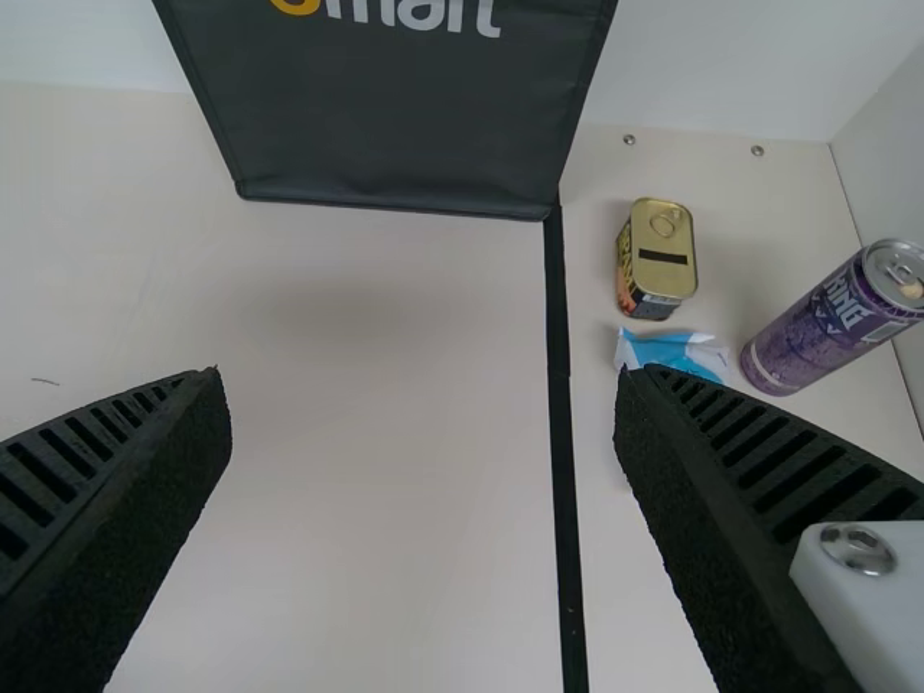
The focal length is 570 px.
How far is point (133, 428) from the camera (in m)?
0.091
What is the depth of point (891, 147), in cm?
53.0
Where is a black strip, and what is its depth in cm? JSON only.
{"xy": [553, 231], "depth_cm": 53.5}
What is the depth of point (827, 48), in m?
0.517
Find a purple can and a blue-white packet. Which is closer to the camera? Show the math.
Purple can: pixel (871, 299), depth ~ 35.3 cm
Blue-white packet: pixel (690, 352), depth ~ 43.7 cm
Comparison: 35.3 < 43.7
Closer to the camera: purple can
